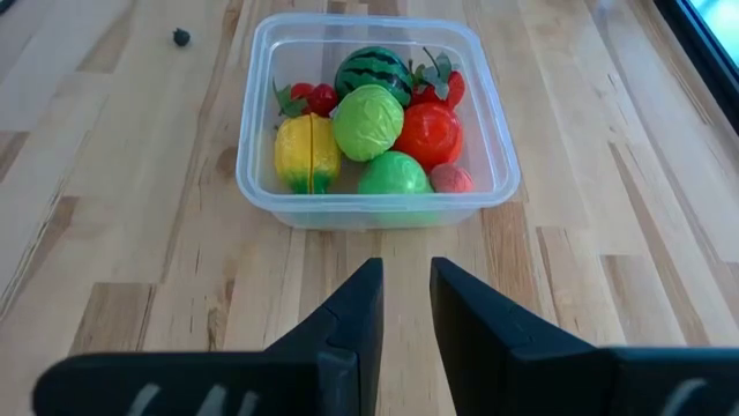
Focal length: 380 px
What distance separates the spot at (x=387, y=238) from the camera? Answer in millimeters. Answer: 280 mm
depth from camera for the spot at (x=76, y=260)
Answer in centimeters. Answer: 24.9 cm
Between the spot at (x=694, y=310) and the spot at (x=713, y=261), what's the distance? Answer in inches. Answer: 2.1 in
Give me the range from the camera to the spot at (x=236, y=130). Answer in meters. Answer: 0.316 m
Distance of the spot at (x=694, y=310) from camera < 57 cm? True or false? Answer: true
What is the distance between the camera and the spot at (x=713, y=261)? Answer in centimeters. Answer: 29.9 cm
